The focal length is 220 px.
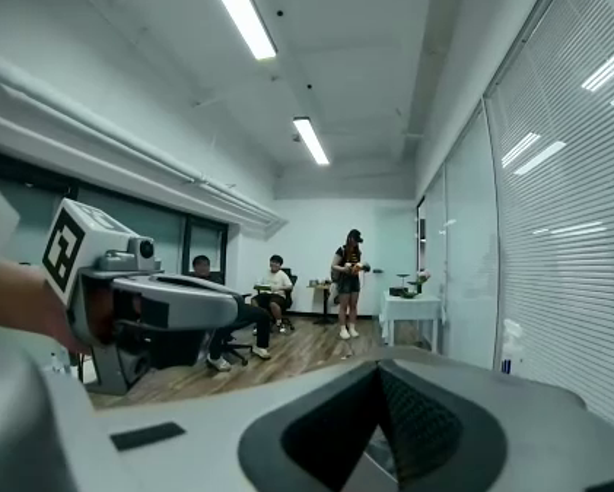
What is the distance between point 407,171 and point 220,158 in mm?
3560

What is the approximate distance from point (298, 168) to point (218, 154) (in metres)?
2.053

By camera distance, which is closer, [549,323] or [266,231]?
[549,323]

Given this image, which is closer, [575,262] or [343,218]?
[575,262]

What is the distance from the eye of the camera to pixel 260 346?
2727mm

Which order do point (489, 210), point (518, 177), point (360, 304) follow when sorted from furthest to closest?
1. point (360, 304)
2. point (489, 210)
3. point (518, 177)

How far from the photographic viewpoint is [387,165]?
14.253 ft

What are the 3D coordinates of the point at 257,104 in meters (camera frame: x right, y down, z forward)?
(-0.838, -2.097, 3.111)

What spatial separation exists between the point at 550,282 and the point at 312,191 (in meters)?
4.692

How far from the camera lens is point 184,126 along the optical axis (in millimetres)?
2831

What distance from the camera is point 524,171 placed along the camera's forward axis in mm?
707

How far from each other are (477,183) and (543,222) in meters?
0.818

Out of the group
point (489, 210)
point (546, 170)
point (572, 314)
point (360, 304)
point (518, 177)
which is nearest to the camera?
point (572, 314)

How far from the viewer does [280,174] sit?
527.7 centimetres

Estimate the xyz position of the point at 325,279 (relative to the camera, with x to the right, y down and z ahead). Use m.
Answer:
(0.386, 0.711, 4.658)

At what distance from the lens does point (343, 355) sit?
2684 millimetres

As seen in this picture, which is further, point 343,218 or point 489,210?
point 343,218

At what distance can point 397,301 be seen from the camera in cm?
211.2

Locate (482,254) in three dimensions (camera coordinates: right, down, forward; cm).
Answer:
(117.7, 5.6, 118.6)

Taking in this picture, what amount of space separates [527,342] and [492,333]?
1.196 ft

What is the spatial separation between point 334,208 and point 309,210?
0.568m

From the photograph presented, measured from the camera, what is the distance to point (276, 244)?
16.966ft

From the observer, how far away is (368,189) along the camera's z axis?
14.669 ft
